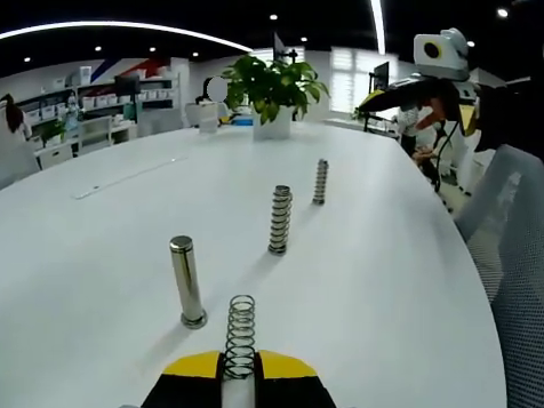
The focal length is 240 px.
Input: Determine whether the spot at (253, 72) is positioned at a distance of less than 70 inches from the camera.
[A] No
[B] Yes
Output: B
Input: I'd like the distance from the camera to the spring at (242, 328).
[A] 8.1 inches
[B] 5.0 inches
[C] 21.1 inches
[D] 13.1 inches
Output: B
Input: Work out how far the spot at (180, 272) is from the camera's viewpoint.
[A] 2.2 inches
[B] 4.3 inches
Output: B
Input: Is the gap between the camera and the spot at (120, 93) smaller than 60 inches?
[A] Yes
[B] No
Output: B
Input: Range to the spot at (198, 262)?
[A] 3.9 inches
[B] 7.3 inches
Output: B
Input: Depth to the spot at (328, 153), please.
[A] 10.7 inches
[B] 16.8 inches
[C] 26.6 inches
Output: C
Input: Pick the farther one: the spot at (89, 116) or the spot at (270, 74).
[A] the spot at (89, 116)
[B] the spot at (270, 74)
Output: A
